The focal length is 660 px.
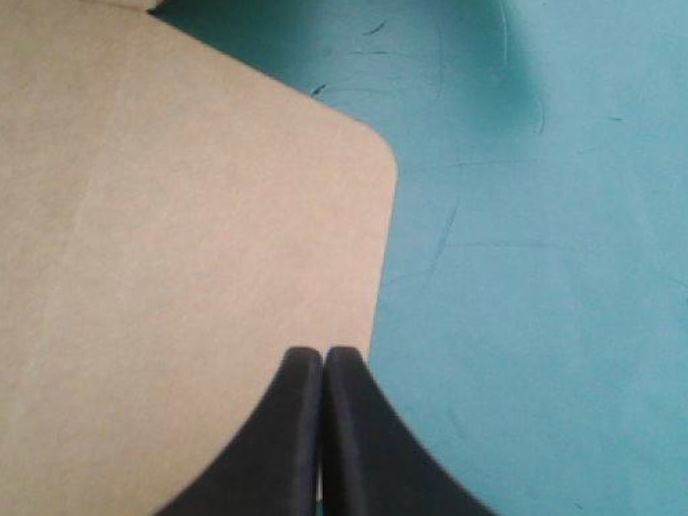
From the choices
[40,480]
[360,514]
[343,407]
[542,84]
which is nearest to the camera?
[360,514]

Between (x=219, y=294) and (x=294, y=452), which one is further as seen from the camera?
(x=219, y=294)

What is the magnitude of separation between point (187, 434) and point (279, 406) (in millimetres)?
94

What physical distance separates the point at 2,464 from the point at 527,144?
182 mm

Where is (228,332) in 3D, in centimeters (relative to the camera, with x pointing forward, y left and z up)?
(18.8, 3.3, -2.1)

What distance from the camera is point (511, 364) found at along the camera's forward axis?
0.198m

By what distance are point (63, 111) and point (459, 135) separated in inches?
4.98

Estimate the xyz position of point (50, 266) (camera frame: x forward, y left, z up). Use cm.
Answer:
(18.5, 8.4, -0.2)

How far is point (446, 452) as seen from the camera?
0.189 m

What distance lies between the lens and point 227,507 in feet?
0.234

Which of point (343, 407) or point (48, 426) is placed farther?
point (48, 426)

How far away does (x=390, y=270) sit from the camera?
0.203 metres

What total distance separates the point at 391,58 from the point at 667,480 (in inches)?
6.03

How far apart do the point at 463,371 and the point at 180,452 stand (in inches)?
3.25

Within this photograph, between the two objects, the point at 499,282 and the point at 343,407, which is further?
the point at 499,282

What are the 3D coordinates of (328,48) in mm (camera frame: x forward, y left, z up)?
(224, 5, 72)

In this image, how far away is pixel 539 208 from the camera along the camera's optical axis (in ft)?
0.703

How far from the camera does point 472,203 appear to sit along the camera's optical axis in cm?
21.3

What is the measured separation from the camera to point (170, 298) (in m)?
0.188

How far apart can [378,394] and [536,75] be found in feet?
0.539

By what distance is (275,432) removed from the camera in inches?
3.50

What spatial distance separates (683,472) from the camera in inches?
7.63

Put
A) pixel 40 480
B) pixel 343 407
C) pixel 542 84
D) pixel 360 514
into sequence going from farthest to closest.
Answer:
pixel 542 84
pixel 40 480
pixel 343 407
pixel 360 514
